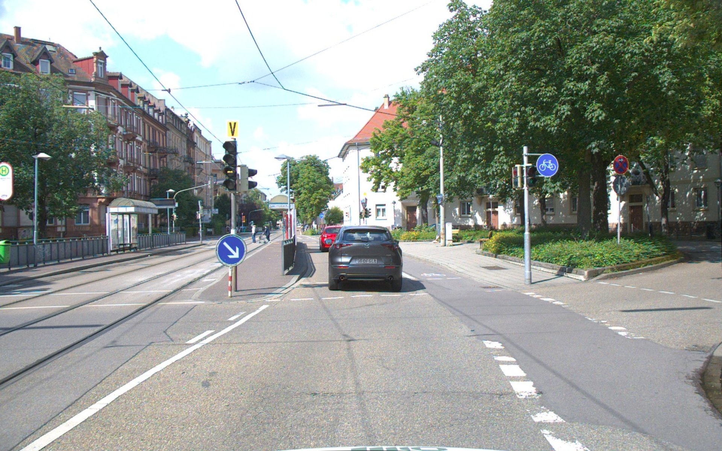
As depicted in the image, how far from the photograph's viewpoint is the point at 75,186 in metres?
47.7

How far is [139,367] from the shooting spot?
21.6ft

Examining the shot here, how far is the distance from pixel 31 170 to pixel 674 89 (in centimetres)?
3752

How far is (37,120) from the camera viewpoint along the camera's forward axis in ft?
137

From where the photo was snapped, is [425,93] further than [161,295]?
Yes

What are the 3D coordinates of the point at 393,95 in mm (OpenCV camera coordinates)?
(2743, -12345, 62191)

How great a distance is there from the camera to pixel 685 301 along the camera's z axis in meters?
11.2

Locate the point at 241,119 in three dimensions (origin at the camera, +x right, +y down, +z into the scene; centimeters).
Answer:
(-287, -223, 1393)

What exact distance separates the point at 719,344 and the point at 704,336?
440 millimetres

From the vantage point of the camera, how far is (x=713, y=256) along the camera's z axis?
2331cm

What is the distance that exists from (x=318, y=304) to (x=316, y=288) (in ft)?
10.5

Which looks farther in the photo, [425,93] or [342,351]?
[425,93]

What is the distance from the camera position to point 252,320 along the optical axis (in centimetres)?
998

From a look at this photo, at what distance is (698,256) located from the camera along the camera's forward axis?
23850 millimetres

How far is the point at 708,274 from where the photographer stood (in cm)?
1621

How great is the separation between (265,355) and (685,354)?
500 cm

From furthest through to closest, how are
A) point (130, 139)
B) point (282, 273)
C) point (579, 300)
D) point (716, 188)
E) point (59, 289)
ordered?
point (130, 139) → point (716, 188) → point (282, 273) → point (59, 289) → point (579, 300)

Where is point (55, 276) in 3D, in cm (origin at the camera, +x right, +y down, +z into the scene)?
(-1026, 172, 2001)

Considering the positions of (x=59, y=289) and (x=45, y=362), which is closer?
(x=45, y=362)

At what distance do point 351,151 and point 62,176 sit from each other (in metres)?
31.0

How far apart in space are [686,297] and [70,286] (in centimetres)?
1512

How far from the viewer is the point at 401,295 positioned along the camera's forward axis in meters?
13.6

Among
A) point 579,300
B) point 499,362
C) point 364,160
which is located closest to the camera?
point 499,362
